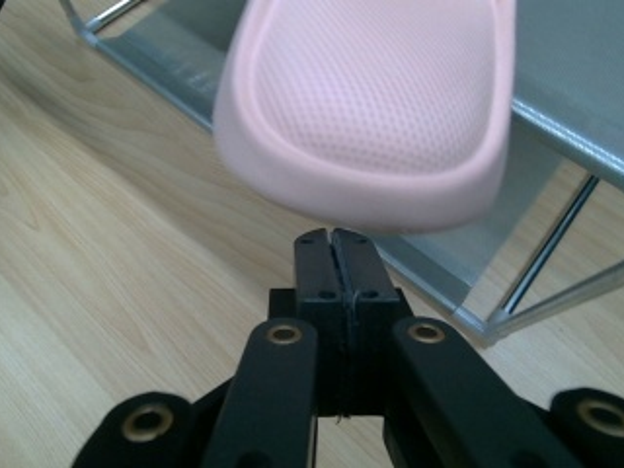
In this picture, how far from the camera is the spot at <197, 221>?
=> 349 mm
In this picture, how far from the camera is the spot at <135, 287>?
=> 324 mm
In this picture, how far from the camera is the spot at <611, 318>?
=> 327 mm
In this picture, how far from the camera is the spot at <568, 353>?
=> 316 mm
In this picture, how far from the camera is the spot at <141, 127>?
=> 386 mm
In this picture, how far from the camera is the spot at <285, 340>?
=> 70 mm
